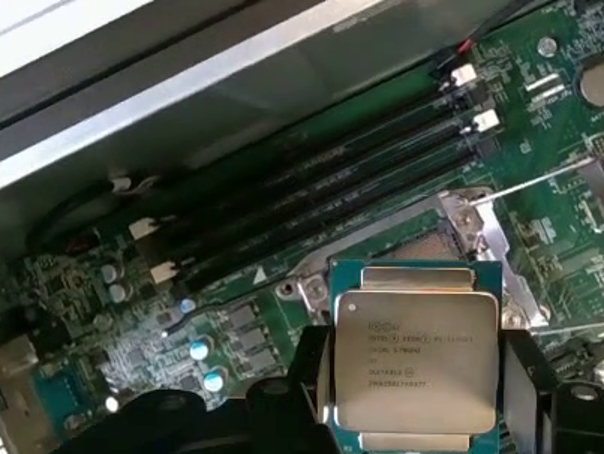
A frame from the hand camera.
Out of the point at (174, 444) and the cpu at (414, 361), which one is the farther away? The cpu at (414, 361)
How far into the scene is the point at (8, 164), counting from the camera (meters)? 0.115 meters
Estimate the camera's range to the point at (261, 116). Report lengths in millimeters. 222 millimeters
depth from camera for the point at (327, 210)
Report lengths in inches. 10.2 inches
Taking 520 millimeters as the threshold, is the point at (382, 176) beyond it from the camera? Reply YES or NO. NO
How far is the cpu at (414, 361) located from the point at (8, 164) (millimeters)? 96 millimeters
